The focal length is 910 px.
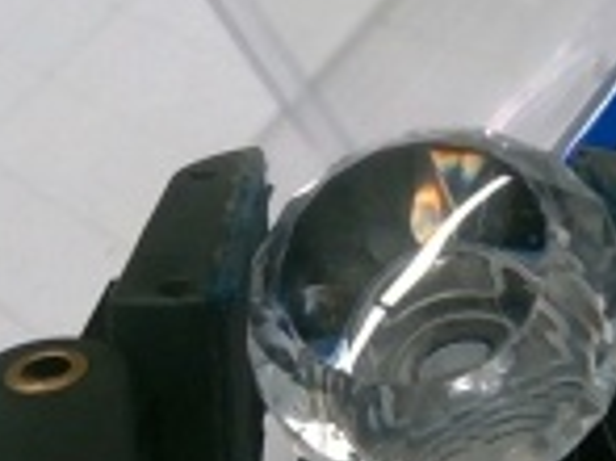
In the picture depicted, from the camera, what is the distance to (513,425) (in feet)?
0.285

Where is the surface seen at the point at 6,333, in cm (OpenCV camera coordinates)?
(-7.3, 2.5, 22.6)

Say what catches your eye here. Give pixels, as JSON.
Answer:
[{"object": "stamp", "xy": [442, 320]}]

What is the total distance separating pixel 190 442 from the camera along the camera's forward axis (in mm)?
82

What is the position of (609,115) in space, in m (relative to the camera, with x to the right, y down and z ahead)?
(0.066, -0.025, 0.195)

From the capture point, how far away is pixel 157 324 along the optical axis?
8.0cm

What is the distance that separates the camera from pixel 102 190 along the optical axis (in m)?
0.244

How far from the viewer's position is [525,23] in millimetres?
237

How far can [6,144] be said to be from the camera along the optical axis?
0.860ft

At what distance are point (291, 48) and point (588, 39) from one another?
10.5 cm

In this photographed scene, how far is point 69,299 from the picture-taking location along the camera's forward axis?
0.227m

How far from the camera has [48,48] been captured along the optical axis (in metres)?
0.280

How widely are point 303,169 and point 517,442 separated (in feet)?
0.486

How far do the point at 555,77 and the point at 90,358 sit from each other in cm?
17.3

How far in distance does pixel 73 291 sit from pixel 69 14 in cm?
10.0
